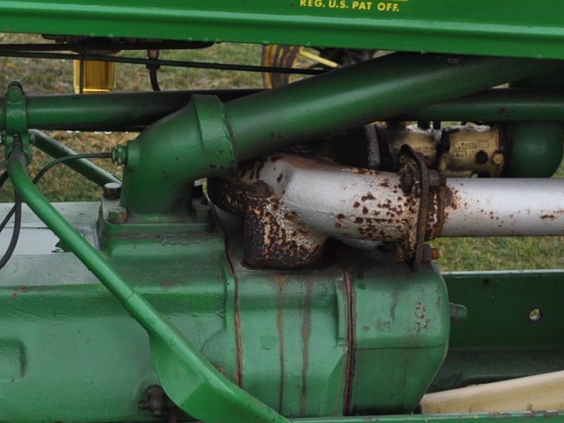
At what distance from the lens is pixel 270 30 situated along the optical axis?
191cm

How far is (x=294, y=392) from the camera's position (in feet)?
7.01

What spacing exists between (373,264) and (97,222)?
0.46m

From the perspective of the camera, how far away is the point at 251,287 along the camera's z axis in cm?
214

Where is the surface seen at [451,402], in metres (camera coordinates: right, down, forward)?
(0.29, 0.33, 2.38)

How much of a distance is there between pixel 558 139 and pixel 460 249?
2.73 metres

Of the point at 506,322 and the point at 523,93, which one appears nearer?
the point at 523,93

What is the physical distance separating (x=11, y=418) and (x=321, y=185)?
0.59 m

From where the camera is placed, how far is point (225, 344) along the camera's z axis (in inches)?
83.3

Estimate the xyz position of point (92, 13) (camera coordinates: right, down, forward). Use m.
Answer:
(-0.26, -0.27, 1.88)

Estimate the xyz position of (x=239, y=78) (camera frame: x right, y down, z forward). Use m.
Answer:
(-0.20, -0.63, 6.47)

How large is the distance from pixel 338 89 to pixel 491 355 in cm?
90

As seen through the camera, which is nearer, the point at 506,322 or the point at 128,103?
the point at 128,103

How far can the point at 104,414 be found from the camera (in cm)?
209

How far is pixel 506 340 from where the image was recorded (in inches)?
110

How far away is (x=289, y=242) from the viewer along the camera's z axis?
2143 millimetres

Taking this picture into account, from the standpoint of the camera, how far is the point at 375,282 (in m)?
2.19

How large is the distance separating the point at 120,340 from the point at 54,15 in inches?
20.8

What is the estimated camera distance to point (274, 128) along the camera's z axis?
2072 mm

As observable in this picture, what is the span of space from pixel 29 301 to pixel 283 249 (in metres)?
0.40
